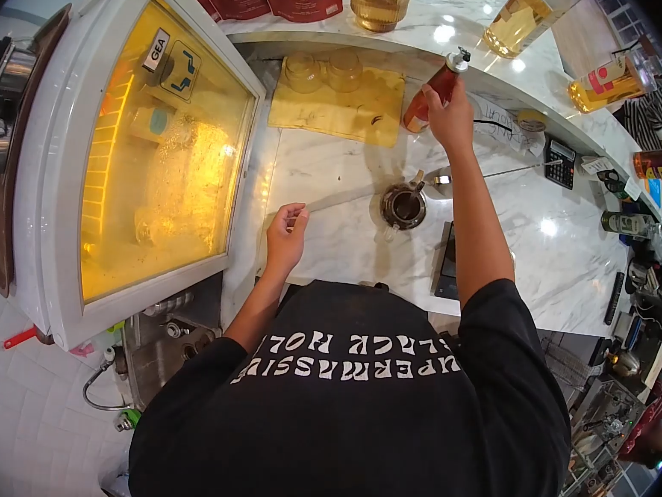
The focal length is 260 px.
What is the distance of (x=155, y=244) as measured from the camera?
1.524ft

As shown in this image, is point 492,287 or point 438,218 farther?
point 438,218

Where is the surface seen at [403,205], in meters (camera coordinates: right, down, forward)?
(0.163, -0.097, 0.568)

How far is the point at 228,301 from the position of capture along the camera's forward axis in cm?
63.1

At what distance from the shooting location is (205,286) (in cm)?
61.4

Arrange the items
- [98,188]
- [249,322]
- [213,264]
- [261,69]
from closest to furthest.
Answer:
[98,188]
[249,322]
[213,264]
[261,69]

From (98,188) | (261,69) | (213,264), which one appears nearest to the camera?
(98,188)

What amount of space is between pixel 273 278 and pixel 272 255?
0.046 m

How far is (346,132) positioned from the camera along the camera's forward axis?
56.1cm

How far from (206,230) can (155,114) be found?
26.0cm

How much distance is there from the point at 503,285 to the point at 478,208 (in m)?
0.112

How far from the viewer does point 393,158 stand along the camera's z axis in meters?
0.571

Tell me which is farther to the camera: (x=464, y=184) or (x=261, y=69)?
(x=261, y=69)

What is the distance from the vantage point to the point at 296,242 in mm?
477

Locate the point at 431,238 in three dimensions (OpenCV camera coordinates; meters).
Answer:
(0.238, -0.025, 0.592)

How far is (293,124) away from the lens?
1.862ft

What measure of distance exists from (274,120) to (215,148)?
0.702ft

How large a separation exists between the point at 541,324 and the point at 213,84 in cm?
104.2

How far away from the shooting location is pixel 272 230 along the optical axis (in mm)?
482

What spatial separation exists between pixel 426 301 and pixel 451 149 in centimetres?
38.2

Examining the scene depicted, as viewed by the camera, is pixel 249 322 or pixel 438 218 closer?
pixel 249 322

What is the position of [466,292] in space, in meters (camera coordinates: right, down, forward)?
(0.199, 0.061, 0.343)

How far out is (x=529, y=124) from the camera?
0.511m
